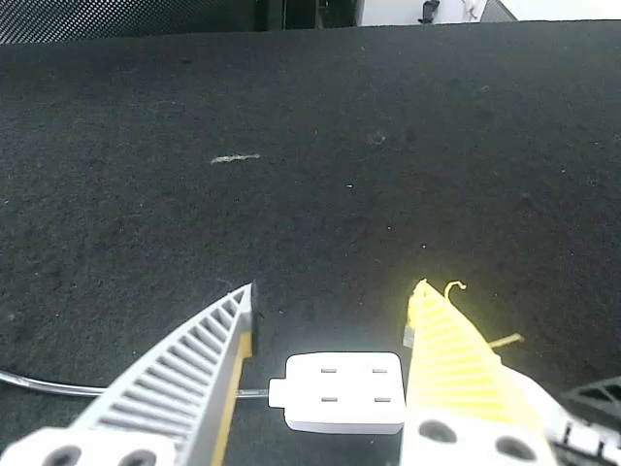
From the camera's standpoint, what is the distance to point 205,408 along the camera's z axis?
0.265 ft

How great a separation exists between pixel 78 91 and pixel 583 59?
1.498ft

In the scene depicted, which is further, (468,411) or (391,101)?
(391,101)

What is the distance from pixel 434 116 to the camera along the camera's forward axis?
1.161ft

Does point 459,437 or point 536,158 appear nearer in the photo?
point 459,437

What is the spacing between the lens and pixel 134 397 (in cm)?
8.1

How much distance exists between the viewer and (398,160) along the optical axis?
0.318 meters

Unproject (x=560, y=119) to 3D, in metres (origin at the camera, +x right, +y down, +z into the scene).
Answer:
(0.208, -0.085, 0.353)

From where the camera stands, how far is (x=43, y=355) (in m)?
0.214

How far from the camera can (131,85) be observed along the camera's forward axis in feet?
1.230

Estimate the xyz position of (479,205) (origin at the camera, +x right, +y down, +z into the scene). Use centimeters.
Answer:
(11.8, -1.4, 29.0)

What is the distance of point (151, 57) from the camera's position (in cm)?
40.8

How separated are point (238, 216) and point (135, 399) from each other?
0.200 metres

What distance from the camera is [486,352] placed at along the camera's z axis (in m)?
0.089

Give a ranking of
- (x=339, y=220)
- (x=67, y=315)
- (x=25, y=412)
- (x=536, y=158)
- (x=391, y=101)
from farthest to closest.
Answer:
1. (x=391, y=101)
2. (x=536, y=158)
3. (x=339, y=220)
4. (x=67, y=315)
5. (x=25, y=412)

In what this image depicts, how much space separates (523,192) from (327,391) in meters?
0.203

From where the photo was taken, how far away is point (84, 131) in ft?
1.088

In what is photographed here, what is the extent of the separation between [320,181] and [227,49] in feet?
0.660

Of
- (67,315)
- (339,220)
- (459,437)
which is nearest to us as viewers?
(459,437)

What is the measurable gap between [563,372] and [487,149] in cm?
17.1

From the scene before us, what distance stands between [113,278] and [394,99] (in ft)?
0.847

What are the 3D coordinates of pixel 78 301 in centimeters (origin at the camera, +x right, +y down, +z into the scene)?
(-11.7, 4.0, 23.4)

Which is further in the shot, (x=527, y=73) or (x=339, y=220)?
(x=527, y=73)
